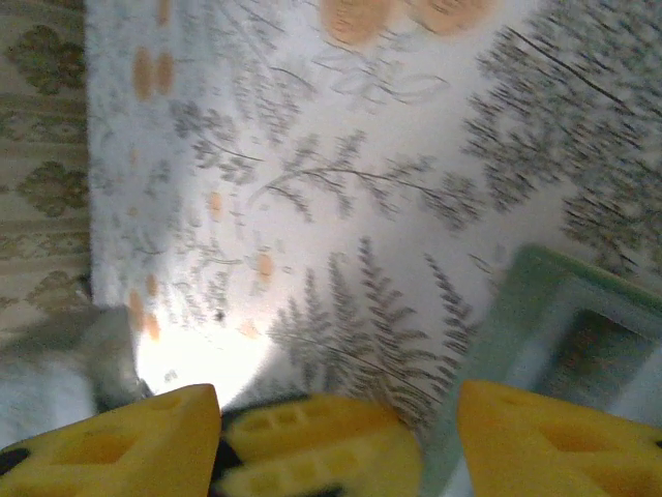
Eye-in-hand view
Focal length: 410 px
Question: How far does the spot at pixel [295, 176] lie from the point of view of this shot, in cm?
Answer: About 18.5 centimetres.

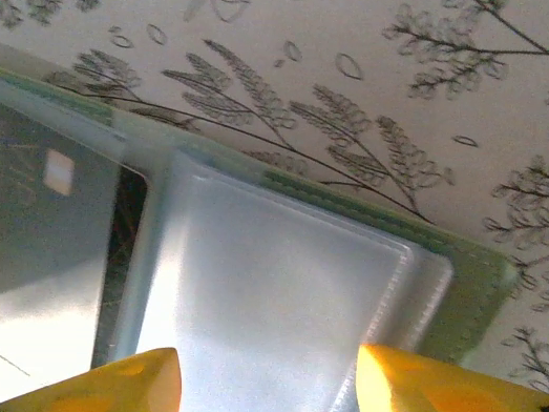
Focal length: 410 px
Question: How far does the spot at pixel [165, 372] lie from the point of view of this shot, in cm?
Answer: About 8.0 centimetres.

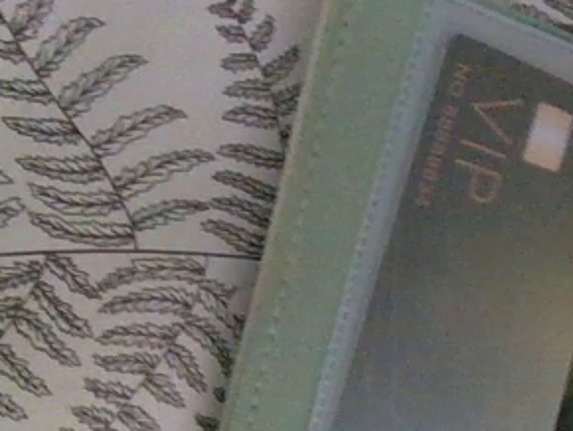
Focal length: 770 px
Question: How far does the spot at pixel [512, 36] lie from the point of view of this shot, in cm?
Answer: About 13.7 centimetres.

